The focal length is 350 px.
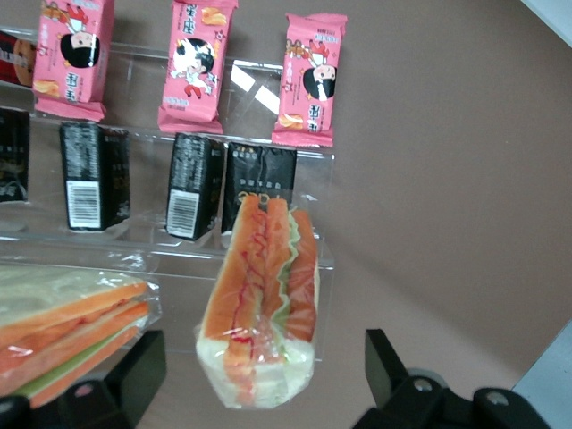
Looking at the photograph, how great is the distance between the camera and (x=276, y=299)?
155 millimetres

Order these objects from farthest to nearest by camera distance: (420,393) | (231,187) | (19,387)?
(231,187), (19,387), (420,393)

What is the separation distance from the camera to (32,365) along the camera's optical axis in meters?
0.163

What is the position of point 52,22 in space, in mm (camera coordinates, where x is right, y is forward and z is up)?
(-199, 286, 161)

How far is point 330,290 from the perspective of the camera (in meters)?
0.400

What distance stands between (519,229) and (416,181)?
14.4cm

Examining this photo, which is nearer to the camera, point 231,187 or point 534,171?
point 231,187

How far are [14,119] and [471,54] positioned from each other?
438mm

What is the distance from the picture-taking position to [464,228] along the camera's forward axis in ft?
1.331

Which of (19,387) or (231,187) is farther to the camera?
(231,187)

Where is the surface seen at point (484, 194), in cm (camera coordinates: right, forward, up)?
(22.9, 40.2, 2.4)

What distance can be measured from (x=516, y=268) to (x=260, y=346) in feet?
1.316

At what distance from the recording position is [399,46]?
372 mm

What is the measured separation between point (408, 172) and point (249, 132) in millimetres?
184

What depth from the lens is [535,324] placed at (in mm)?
430

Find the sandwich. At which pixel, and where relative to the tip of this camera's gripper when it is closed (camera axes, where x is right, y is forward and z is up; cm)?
[264, 300], offset (-0.1, 0.0, 1.5)

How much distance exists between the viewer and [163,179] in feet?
1.216

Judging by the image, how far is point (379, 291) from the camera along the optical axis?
0.410 metres
